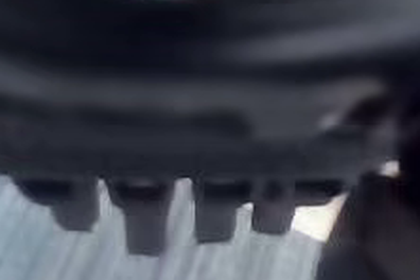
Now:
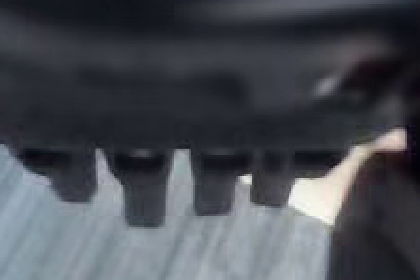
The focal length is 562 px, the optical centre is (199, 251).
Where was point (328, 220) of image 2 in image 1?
[318, 235]
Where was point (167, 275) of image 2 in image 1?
out of view
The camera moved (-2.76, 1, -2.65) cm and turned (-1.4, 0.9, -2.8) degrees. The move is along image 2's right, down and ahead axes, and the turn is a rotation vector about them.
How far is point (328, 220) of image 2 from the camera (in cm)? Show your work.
In image 1: (318, 235)
Lens distortion: small
Without the rotation = (318, 235) rotated by (1.4, -0.9, 2.8) degrees = (310, 227)
Shift in x = 310 - 328 = -18 px
Pixels from centre = 310 - 199 = 111 px
Depth = (focal length * move right - pixels from centre * move ahead) / shift = (562 * (-2.76) - 111 * (-2.65)) / (-18) = (-1551.12 - (-294.15)) / (-18) = -1256.97 / (-18) = 69.8 cm
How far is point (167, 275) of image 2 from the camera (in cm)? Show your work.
In image 1: out of view, so can't triangulate
Estimated depth: about 63.1 cm
